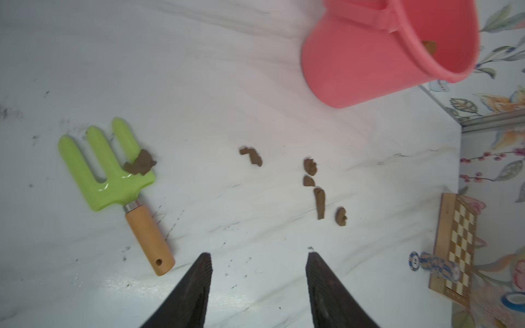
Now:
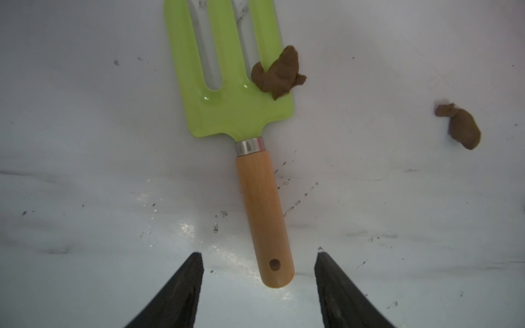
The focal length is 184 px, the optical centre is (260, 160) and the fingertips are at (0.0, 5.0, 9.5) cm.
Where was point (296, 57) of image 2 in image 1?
[148, 153]
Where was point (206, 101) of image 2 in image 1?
[98, 190]
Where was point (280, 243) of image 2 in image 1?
[160, 250]
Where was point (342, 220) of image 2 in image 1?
[205, 224]
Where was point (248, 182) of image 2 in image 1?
[135, 225]
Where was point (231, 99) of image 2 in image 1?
[114, 183]
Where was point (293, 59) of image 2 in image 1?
[146, 155]
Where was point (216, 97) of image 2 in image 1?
[104, 186]
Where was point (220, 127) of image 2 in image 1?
[110, 200]
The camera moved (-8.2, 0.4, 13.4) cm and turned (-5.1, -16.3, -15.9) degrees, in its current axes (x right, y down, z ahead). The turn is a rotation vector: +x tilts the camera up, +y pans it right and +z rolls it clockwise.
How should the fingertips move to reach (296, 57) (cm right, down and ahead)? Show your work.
Same point in image 1: (148, 153)
Lens distortion: small
With the camera's turn undone = (148, 153) rotated by (5.1, 16.3, 15.9) degrees = (217, 118)
Disparity in x = 217 - 296 = -79 px
Pixels from centre = 217 - 260 = -43 px
Depth = (focal length * move right - pixels from centre * move ahead) / disparity = (184 * (-8.2) - (-43) * 13.4) / (-79) = (-1508.8 - (-576.2)) / (-79) = -932.6 / (-79) = 11.8 cm
Right of the camera ~ 2.3 cm
Down from the camera ~ -6.2 cm
Offset = (right, down, depth) - fingertips = (2.3, -6.2, 11.8) - (0.0, 5.0, 9.5) = (2.3, -11.2, 2.3) cm
Is that point where the fingertips would close? no
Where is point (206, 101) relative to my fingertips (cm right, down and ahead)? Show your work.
Same point in image 1: (98, 190)
Lens distortion: small, but non-square pixels can throw off triangulation
Depth ~ 11.3 cm
Right of the camera ~ -3.3 cm
Down from the camera ~ -3.4 cm
Offset = (right, down, depth) - fingertips = (-3.3, -3.4, 11.3) - (0.0, 5.0, 9.5) = (-3.3, -8.4, 1.8) cm
Is that point where the fingertips would close? no
